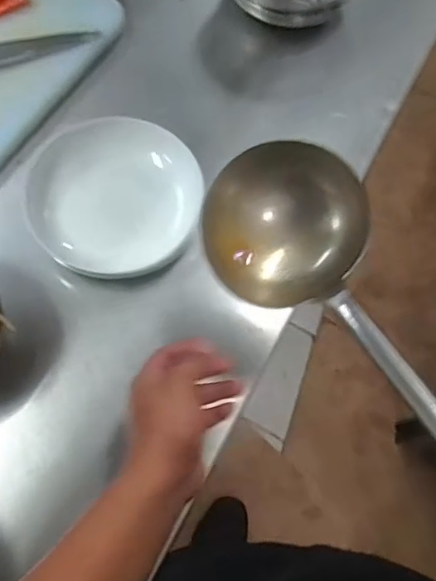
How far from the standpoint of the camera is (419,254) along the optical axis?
1721 millimetres

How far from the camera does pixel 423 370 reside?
1.615 m

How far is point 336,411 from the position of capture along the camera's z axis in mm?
1491

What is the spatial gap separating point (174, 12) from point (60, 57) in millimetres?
202

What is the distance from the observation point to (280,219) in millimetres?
483

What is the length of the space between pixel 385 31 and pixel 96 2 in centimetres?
45.5

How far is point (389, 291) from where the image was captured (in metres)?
1.691

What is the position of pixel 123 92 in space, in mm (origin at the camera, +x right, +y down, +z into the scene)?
(-139, -292, 796)

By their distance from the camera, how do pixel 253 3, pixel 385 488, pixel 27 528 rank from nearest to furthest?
pixel 27 528 → pixel 253 3 → pixel 385 488

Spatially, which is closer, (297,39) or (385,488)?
(297,39)

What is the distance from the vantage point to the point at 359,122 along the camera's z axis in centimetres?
81.2

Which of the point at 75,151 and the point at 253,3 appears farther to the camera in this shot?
the point at 253,3

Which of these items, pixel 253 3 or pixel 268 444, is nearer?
pixel 253 3

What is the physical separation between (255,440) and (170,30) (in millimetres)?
1003

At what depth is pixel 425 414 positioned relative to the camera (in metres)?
0.410

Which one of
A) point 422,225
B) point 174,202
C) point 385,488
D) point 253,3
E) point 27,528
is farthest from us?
point 422,225

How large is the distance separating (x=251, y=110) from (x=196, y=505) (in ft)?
3.196

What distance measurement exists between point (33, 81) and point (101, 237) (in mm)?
279

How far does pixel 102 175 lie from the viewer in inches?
27.71

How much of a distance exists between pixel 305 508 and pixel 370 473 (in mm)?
192

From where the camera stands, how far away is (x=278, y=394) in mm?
1479

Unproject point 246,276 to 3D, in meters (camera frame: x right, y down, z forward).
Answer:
(0.025, -0.013, 0.490)

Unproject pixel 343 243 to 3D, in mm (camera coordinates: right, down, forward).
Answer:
(111, -42, 488)
